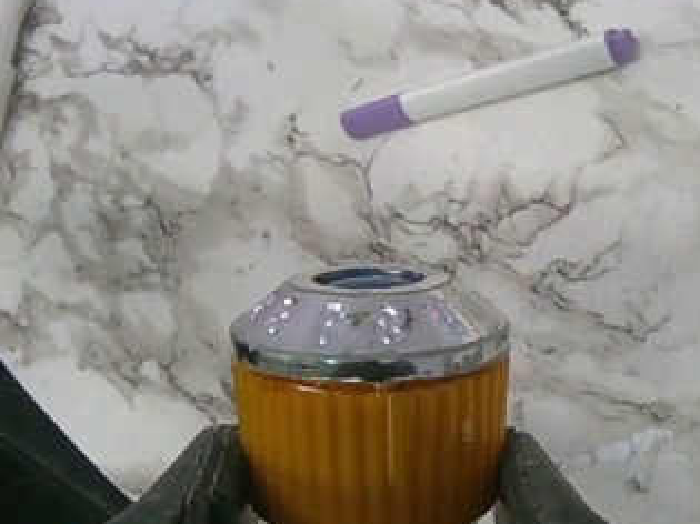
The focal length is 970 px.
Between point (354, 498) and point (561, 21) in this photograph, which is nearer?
point (354, 498)

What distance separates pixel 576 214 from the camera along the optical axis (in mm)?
332

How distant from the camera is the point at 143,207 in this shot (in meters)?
0.48

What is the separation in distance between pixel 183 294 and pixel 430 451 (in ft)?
1.11

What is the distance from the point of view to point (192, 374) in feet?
1.40

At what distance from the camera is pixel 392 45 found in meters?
0.41

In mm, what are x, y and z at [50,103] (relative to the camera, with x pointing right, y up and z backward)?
(-164, 86, -550)

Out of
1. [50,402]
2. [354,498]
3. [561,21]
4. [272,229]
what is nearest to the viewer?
[354,498]

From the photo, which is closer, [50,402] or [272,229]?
[272,229]

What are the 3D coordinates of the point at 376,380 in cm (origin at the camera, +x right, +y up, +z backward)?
(0.3, -1.4, -11.5)

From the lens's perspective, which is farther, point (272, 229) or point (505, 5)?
point (272, 229)

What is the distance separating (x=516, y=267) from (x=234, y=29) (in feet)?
0.67

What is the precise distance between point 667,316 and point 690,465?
48 mm

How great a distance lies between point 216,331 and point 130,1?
0.673 ft

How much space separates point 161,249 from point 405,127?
0.14m

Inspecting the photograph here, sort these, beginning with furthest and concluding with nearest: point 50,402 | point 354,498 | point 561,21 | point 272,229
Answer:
1. point 50,402
2. point 272,229
3. point 561,21
4. point 354,498

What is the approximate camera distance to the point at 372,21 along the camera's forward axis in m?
0.42

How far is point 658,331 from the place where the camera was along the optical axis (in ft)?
0.99

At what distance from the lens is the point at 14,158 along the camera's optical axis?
0.56 meters

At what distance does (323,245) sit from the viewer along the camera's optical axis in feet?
1.31

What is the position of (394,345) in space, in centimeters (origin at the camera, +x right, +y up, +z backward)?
(0.6, -1.0, -11.7)

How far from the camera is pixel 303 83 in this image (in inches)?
17.01

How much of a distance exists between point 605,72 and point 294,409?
0.843 ft
